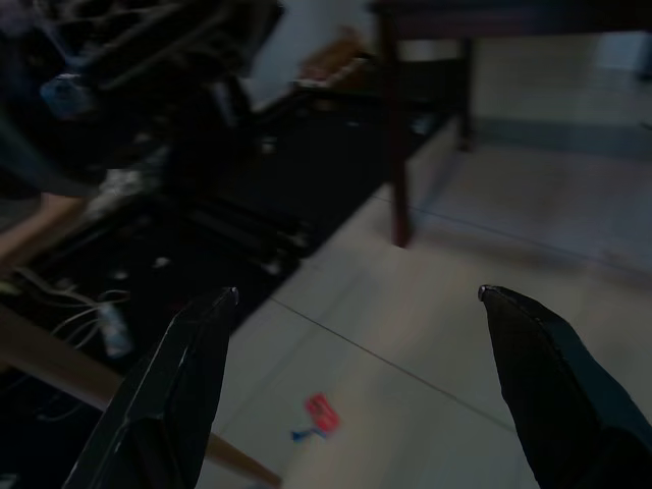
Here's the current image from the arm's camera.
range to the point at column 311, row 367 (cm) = 93.9
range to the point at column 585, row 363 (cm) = 7.4
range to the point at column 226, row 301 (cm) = 10.4
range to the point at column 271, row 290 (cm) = 111.7
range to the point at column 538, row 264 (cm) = 97.7
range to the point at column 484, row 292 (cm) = 11.2
